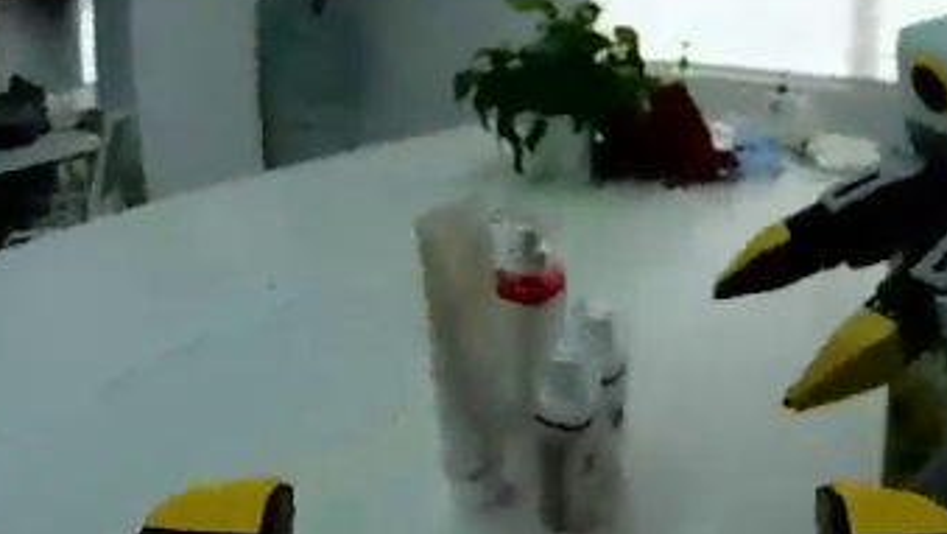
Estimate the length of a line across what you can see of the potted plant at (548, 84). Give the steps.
Actual span ≈ 27.9 cm
Endpoints: (499, 139), (599, 30)
Span in the image = sqrt((599 - 499)^2 + (139 - 30)^2) = 148 px
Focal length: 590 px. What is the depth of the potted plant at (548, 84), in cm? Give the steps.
Distance = focal length * actual span / span in the image = 590 * 27.9 / 148 = 111.2 cm
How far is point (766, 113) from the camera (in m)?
1.563
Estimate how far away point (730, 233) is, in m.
0.832
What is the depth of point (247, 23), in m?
2.692
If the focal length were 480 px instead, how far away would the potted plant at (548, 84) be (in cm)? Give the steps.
Distance = focal length * actual span / span in the image = 480 * 27.9 / 148 = 90.5 cm
